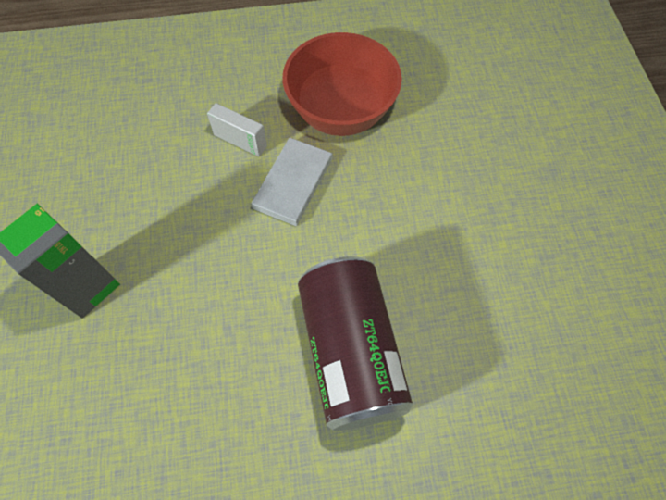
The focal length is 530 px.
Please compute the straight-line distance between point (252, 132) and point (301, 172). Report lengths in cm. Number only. 5.9
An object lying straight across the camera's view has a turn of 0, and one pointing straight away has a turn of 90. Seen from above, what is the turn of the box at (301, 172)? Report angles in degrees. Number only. 66
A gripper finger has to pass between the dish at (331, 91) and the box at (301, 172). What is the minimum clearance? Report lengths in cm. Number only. 2.0
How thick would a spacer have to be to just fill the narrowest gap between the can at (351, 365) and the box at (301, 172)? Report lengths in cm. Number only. 6.6
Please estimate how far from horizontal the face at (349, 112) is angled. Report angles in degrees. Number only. 0
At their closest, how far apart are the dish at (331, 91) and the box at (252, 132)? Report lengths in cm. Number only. 3.7
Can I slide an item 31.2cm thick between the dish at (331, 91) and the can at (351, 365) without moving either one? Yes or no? no
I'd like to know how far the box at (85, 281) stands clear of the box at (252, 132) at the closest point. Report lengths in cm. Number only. 16.8
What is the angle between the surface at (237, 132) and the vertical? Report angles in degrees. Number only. 1
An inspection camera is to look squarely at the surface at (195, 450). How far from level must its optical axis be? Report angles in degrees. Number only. 90
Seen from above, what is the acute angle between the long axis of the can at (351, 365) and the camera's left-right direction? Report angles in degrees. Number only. 78
